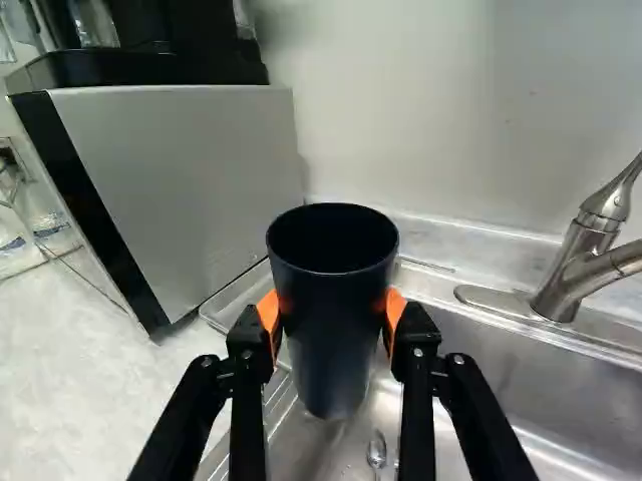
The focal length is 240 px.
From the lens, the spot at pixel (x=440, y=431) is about 41.0 centimetres away.
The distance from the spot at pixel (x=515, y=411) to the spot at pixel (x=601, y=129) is 45.1 centimetres.
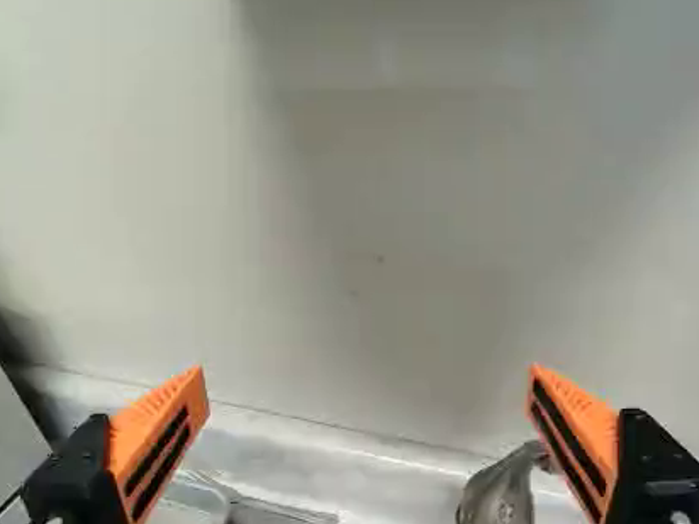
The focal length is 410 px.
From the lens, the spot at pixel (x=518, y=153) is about 25.2 centimetres away.
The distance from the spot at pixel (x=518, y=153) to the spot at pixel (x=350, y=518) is 39.6 centimetres.
